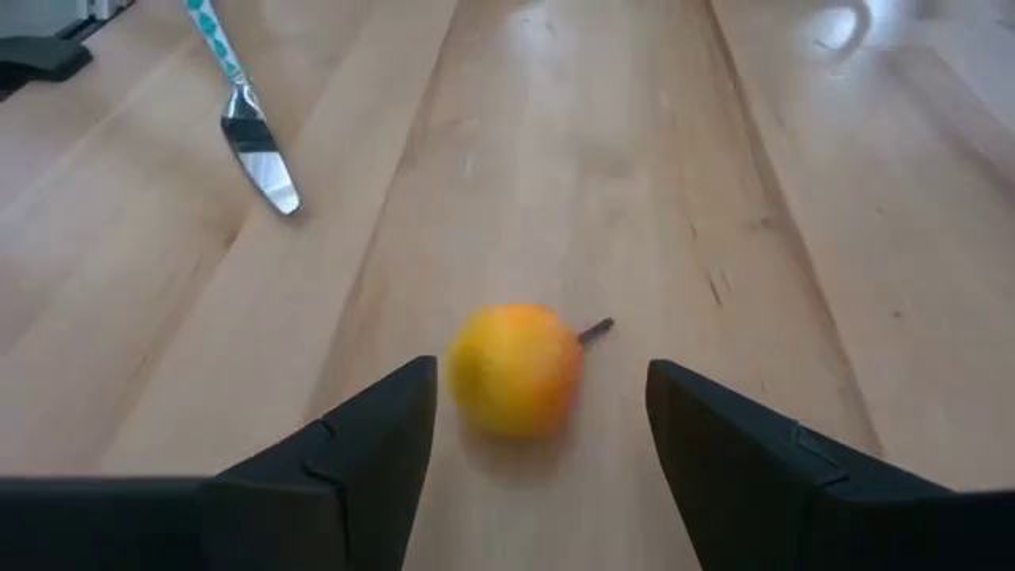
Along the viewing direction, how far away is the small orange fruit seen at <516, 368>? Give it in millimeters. 115 millimeters
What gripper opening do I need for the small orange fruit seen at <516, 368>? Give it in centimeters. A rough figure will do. 3 centimeters
